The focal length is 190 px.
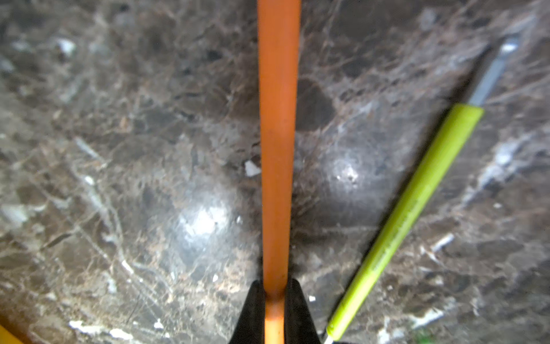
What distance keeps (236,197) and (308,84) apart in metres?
0.05

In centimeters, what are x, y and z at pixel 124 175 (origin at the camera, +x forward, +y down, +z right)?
(7.7, 0.0, -5.9)

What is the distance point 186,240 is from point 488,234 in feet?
0.44

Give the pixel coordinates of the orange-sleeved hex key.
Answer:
(278,148)

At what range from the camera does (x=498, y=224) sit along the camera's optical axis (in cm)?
8.2

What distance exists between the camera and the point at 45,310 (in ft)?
0.37

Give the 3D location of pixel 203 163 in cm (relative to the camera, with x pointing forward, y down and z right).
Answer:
(7.4, -0.4, -2.6)

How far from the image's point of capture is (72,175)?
0.08m

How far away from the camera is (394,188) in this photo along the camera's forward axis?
7.6cm

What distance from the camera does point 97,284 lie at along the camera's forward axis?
10.4 cm

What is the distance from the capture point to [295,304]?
0.241ft

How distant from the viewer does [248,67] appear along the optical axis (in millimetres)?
60

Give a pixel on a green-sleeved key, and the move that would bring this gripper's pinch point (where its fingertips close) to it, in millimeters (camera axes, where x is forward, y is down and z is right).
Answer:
[411, 215], offset (-20, -36, 53)

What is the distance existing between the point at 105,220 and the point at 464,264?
0.551 feet

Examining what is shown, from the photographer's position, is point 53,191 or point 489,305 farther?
point 489,305

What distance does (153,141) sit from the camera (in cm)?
7.1

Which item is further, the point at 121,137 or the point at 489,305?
the point at 489,305
